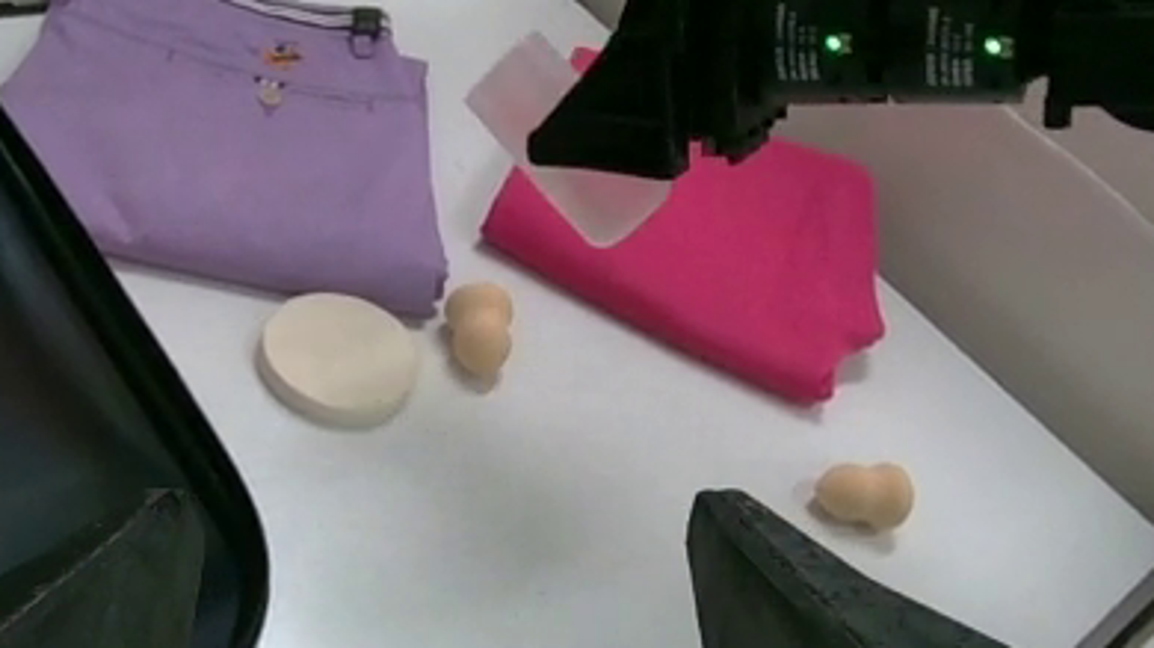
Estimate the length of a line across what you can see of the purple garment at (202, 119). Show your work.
Actual size ≈ 25.6 cm
Edges: (23, 60), (433, 196)
Apparent size = √((433 - 23)² + (196 - 60)²) = 432 px
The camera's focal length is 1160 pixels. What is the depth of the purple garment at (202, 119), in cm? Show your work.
Depth = focal length · actual size / apparent size = 1160 · 25.6 / 432 = 68.7 cm
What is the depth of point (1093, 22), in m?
0.385
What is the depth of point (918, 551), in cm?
69.1
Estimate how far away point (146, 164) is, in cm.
65.4
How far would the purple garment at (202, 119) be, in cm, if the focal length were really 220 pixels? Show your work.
Depth = focal length · actual size / apparent size = 220 · 25.6 / 432 = 13.0 cm
